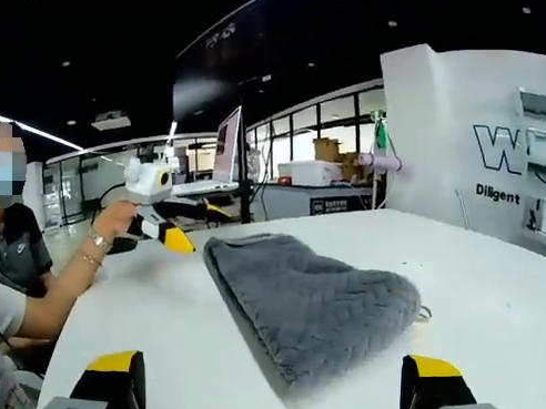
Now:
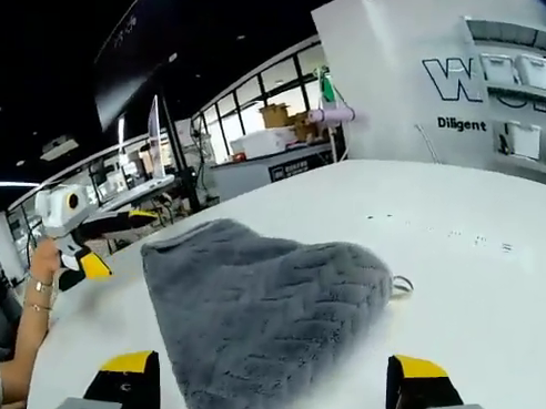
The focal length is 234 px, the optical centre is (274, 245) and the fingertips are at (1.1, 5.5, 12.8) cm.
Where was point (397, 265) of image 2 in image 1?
[423, 300]
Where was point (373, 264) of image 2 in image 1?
[411, 290]
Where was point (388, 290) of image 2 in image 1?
[416, 312]
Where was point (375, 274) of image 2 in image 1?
[412, 296]
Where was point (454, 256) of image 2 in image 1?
[466, 304]
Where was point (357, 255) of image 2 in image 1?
[402, 282]
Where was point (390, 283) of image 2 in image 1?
[418, 307]
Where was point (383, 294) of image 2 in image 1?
[414, 312]
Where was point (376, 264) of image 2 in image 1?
[414, 290]
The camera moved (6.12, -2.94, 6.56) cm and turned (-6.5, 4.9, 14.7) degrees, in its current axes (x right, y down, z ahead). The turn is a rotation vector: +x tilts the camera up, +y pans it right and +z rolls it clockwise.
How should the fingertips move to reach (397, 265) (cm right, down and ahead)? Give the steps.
Same point in image 1: (423, 300)
Lens distortion: too large to triangulate
Depth by eye: about 23.6 cm
Right of the camera: about 13.8 cm
Down from the camera: about 2.2 cm
From the fingertips = (right, down, depth) - fingertips = (13.8, 2.2, 23.6) - (1.1, 5.5, 12.8) = (12.7, -3.3, 10.8) cm
Between the fingers? no
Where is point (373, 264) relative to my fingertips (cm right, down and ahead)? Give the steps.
Same point in image 1: (411, 290)
Lens distortion: large, but it mostly cancels out here
Corrected for the turn = (411, 290) rotated by (6.5, -4.9, -14.7) degrees = (388, 230)
Parallax in y = 230 - 264 = -34 px
Pixels from centre = 230 - 245 = -15 px
Depth = (focal length * move down - pixels from centre * move ahead) / parallax = (234 * (-2.94) - (-15) * 6.56) / (-34) = (-687.96 - (-98.4)) / (-34) = -589.56 / (-34) = 17.3 cm
Right of the camera: about 7.8 cm
Down from the camera: about 1.5 cm
From the fingertips = (right, down, depth) - fingertips = (7.8, 1.5, 17.3) - (1.1, 5.5, 12.8) = (6.7, -4.0, 4.5) cm
Between the fingers? no
